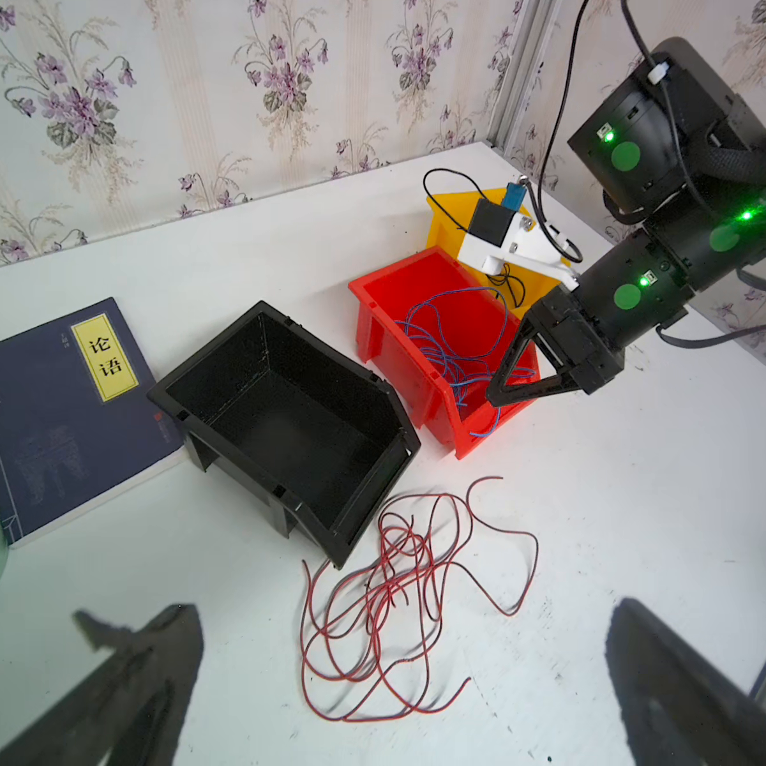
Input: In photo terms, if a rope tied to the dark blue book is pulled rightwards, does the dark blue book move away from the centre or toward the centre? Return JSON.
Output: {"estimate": "toward the centre"}
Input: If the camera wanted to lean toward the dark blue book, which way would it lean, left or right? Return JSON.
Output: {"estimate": "left"}
